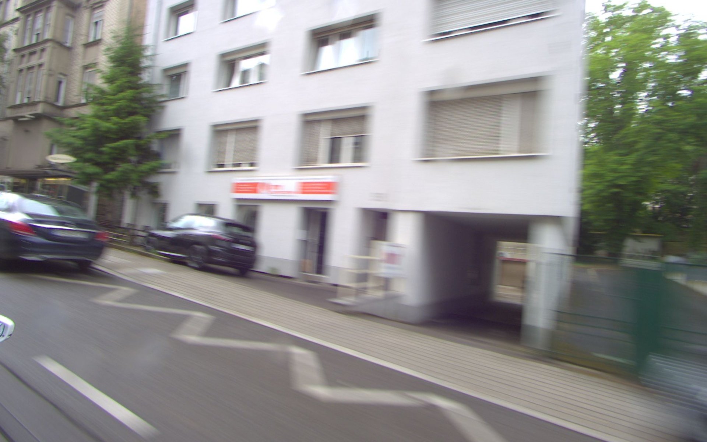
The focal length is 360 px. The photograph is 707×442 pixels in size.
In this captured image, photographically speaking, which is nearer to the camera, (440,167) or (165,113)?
(440,167)

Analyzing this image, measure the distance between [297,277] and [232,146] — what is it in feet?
19.8

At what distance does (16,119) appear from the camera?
21033 millimetres

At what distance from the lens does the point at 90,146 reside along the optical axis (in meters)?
14.7

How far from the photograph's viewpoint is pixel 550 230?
8388mm

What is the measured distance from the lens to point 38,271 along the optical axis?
700 centimetres

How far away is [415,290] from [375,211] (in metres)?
3.06

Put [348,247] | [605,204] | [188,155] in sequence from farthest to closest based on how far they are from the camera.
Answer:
[605,204] > [188,155] > [348,247]

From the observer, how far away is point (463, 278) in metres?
14.2

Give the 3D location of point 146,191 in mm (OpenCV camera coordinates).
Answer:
(-9576, -1731, 16678)

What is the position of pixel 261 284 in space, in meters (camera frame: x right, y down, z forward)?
(-2.43, 1.34, 9.42)

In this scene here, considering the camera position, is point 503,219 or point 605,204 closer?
point 503,219

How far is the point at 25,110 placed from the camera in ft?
68.9

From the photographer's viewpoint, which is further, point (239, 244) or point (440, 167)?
point (239, 244)

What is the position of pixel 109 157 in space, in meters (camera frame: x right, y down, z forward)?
(-9.78, -2.83, 14.44)

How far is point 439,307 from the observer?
11.9 metres

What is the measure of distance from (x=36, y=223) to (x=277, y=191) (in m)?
6.91

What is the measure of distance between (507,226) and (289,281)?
24.4 ft

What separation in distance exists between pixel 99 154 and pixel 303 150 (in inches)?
354

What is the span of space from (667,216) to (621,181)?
53.0 m

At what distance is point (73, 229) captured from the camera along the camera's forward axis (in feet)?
23.5

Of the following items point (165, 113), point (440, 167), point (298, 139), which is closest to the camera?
point (440, 167)

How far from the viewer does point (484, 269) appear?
17.4m
